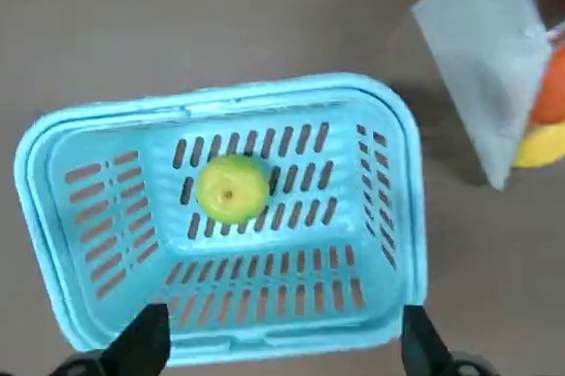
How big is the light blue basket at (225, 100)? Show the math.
Actual span ~ 32.1 cm
Edges: (33, 243), (424, 203)
Span in pixels = sqrt((424 - 33)**2 + (243 - 203)**2) = 393 px
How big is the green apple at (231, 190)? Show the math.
Actual span ~ 7.9 cm
Edges: (197, 190), (269, 190)
Span in pixels = 269 - 197 = 72 px
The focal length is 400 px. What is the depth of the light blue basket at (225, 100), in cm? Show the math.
Distance = focal length * actual span / span in pixels = 400 * 32.1 / 393 = 32.7 cm
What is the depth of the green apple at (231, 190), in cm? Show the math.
Distance = focal length * actual span / span in pixels = 400 * 7.9 / 72 = 43.9 cm
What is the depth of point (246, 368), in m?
0.563
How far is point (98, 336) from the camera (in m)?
0.359
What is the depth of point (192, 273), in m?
0.476
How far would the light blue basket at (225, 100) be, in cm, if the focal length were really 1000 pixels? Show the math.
Distance = focal length * actual span / span in pixels = 1000 * 32.1 / 393 = 81.7 cm
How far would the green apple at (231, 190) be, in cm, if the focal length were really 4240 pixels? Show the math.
Distance = focal length * actual span / span in pixels = 4240 * 7.9 / 72 = 465.2 cm
